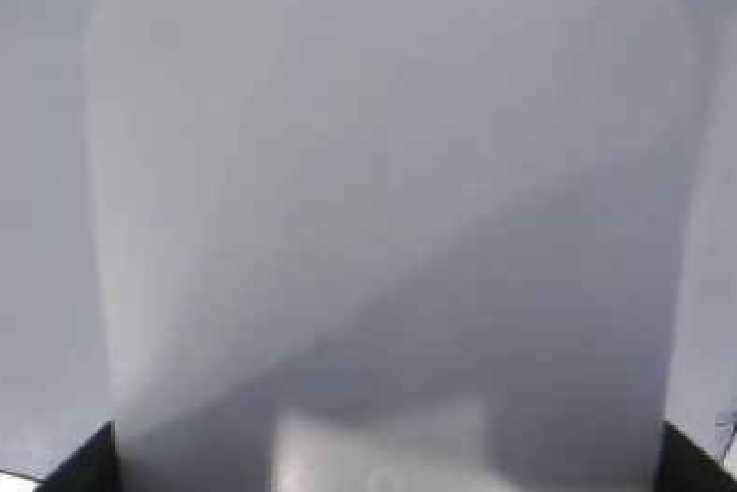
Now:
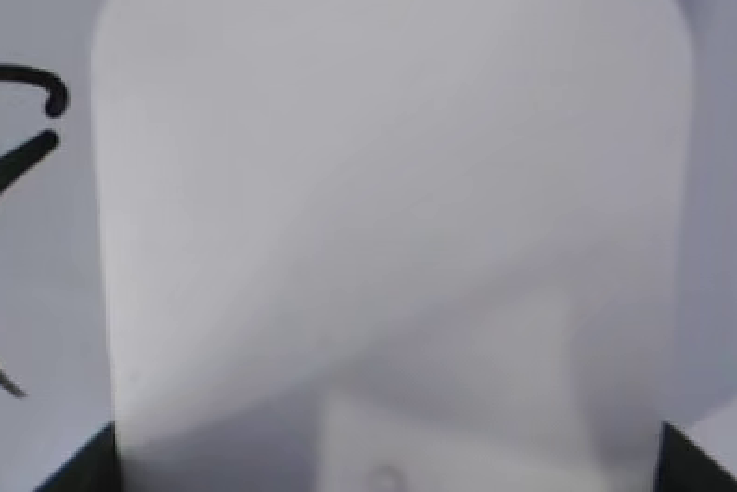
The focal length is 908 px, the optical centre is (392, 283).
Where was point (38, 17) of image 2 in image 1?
out of view
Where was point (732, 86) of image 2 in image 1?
out of view
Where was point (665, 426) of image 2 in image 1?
on the gripper
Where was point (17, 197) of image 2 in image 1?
out of view
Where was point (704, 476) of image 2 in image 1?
on the gripper
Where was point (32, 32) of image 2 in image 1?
out of view
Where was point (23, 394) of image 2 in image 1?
out of view
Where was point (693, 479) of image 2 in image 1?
on the gripper
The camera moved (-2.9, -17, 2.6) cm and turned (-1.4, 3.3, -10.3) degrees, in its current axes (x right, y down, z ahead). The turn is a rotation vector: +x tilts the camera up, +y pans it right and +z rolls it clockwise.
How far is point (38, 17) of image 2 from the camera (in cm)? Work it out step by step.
In image 1: out of view, so can't triangulate
Estimated depth ≈ 11.6 cm
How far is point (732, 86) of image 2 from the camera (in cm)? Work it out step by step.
In image 1: out of view, so can't triangulate
Estimated depth ≈ 11.6 cm
